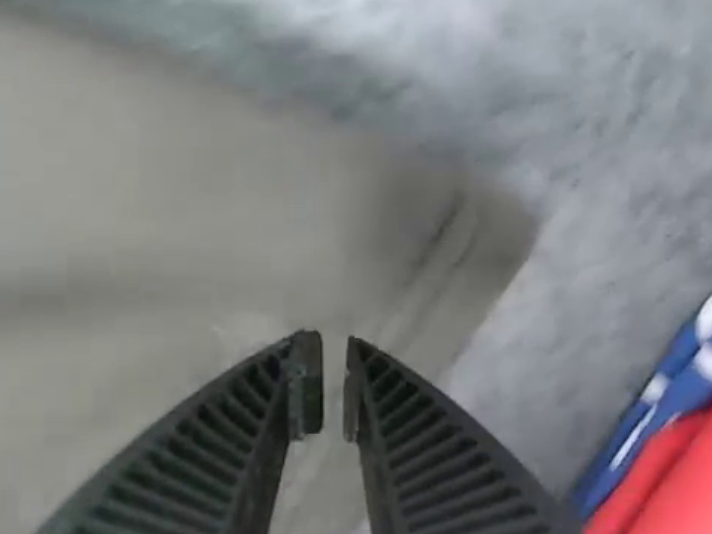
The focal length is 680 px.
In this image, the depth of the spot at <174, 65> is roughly 149 millimeters.
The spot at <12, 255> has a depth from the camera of 168 millimeters.
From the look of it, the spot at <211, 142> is 157 millimeters from the camera.
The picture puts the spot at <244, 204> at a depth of 163 millimeters.
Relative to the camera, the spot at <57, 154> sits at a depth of 158 millimeters.
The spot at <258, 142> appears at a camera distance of 157 millimeters.
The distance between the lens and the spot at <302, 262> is 170 millimeters.
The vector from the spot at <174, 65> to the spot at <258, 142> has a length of 25 millimeters.
